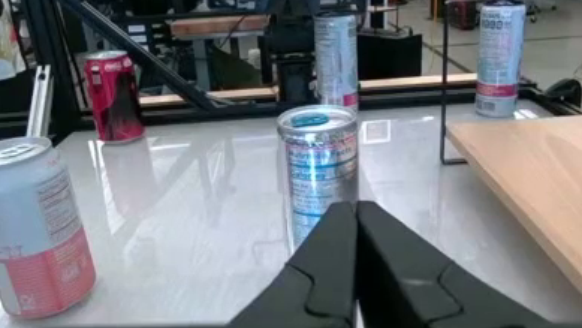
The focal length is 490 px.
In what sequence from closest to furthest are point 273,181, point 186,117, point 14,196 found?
point 14,196 < point 273,181 < point 186,117

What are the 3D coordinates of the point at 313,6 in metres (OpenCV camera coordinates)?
(0.025, -0.173, 0.532)

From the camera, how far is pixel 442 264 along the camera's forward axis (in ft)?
0.249

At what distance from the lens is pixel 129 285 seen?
38.9 cm

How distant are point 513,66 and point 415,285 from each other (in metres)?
0.655

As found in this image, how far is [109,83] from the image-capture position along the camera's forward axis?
65.8cm

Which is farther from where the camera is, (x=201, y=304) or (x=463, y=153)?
(x=463, y=153)

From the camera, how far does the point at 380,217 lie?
98 millimetres

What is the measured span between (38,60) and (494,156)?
647 millimetres

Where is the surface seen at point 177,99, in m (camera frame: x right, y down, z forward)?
(-0.188, -0.107, 0.813)

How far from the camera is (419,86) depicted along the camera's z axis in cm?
80.1

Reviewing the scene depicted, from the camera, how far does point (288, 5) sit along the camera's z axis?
521 millimetres

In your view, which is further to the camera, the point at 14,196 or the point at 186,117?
the point at 186,117

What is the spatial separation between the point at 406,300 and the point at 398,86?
0.768 m

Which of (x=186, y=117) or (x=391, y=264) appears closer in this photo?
(x=391, y=264)

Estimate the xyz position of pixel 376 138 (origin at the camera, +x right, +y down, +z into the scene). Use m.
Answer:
(0.113, -0.034, 0.643)

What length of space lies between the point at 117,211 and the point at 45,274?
0.168 metres

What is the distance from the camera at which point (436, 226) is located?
17.03 inches

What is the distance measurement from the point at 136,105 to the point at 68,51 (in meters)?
0.155

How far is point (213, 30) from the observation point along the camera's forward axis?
2007 mm

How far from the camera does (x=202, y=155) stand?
2.092 ft

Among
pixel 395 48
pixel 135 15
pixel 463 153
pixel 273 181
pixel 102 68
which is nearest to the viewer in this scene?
pixel 463 153
